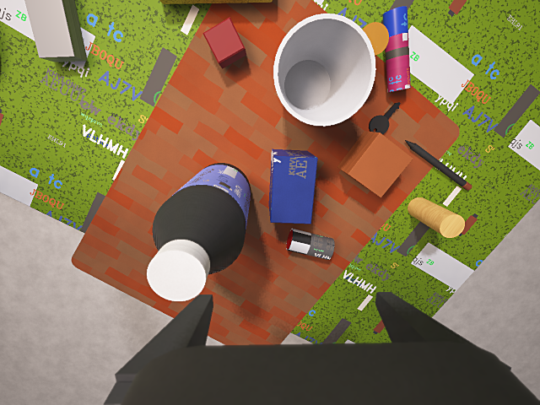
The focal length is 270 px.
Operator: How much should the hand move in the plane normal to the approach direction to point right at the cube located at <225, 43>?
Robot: left 0.046 m, then up 0.131 m
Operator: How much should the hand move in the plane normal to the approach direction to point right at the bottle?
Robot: left 0.051 m, then up 0.003 m
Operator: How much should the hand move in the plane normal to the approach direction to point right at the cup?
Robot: right 0.047 m, then up 0.114 m
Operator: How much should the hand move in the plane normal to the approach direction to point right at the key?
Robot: right 0.112 m, then up 0.066 m
